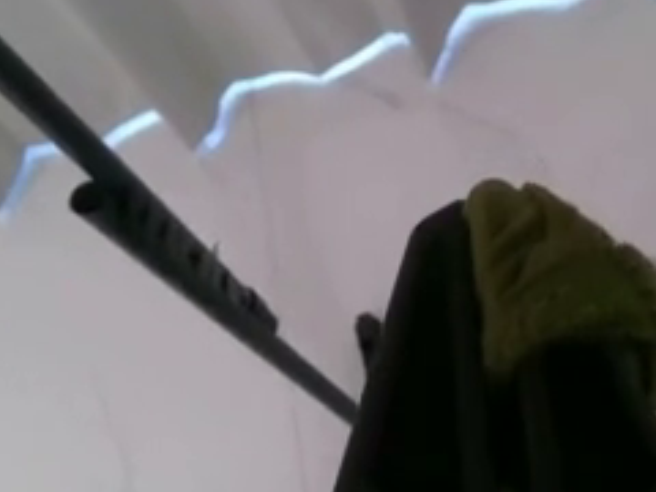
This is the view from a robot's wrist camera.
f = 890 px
depth to point x=124, y=343 (meters): 1.41
range to point x=302, y=466 (meters): 1.23
point x=340, y=263 z-depth (meters): 1.34
point x=550, y=64 observed depth (meters): 1.37
point x=378, y=91 depth (from camera) (meters): 1.46
point x=4, y=485 ↔ point x=340, y=263 distance (meters): 0.61
point x=466, y=83 depth (meters): 1.41
